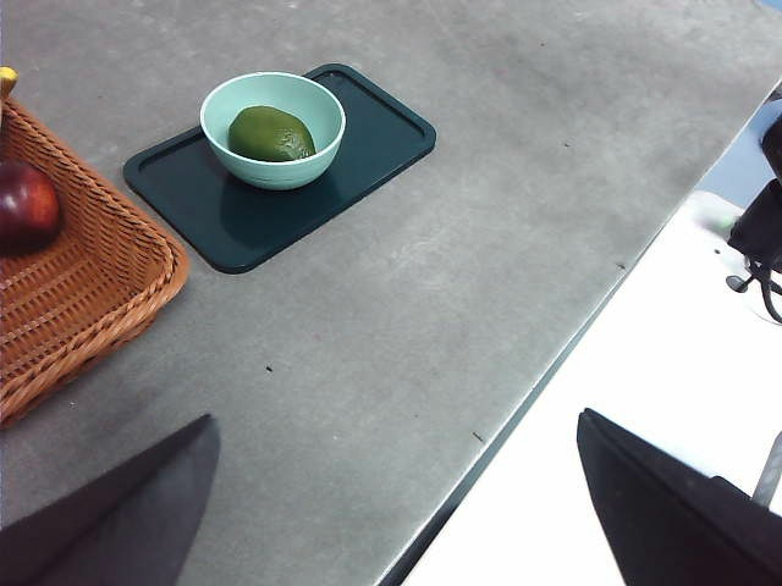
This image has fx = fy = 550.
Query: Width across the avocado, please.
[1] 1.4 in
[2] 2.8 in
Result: 2
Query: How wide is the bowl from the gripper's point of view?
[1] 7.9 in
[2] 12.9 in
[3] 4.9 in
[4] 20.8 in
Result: 3
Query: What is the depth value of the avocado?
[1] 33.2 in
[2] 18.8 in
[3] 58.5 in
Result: 2
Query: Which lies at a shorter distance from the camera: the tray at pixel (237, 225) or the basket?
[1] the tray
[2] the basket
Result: 2
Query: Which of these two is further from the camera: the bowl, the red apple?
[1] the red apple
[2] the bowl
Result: 2
